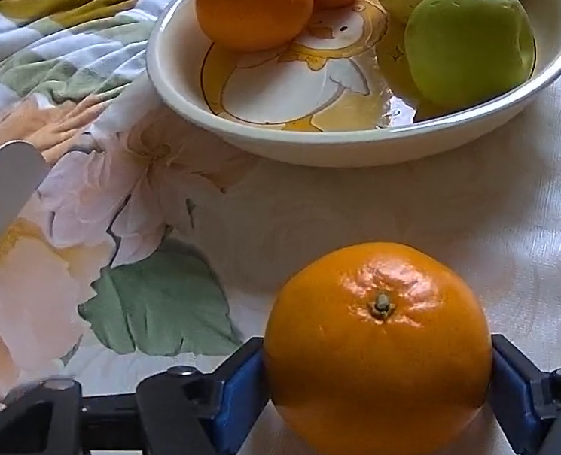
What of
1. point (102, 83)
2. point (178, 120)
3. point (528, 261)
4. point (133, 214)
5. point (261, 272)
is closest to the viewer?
point (528, 261)

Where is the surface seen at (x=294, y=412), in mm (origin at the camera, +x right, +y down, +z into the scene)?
(2, 42, 123)

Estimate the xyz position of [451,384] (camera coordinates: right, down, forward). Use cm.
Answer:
(3.5, 3.4, 11.2)

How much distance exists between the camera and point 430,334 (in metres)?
0.113

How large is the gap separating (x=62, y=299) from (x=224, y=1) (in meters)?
0.148

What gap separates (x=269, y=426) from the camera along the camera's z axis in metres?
0.159

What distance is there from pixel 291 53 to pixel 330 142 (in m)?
0.107

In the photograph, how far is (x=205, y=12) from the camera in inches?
9.86

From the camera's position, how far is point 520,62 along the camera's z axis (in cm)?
18.5

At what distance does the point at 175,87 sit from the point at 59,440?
173 millimetres

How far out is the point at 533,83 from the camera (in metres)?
0.174

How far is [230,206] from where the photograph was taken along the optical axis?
0.710 feet

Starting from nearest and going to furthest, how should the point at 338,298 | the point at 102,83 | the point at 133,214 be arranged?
1. the point at 338,298
2. the point at 133,214
3. the point at 102,83

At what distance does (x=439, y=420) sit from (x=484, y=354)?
0.018 metres

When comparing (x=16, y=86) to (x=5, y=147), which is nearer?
(x=5, y=147)

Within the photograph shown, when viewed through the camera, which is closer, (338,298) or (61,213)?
(338,298)

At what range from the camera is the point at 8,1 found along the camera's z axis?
2.478 ft

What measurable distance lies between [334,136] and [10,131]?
1.913 feet

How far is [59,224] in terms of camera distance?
231mm

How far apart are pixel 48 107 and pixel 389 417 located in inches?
26.06

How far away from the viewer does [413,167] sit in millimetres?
209

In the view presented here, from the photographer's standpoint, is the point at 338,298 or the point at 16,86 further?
the point at 16,86

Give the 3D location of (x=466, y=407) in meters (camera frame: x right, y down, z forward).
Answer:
(0.040, 0.041, 0.115)
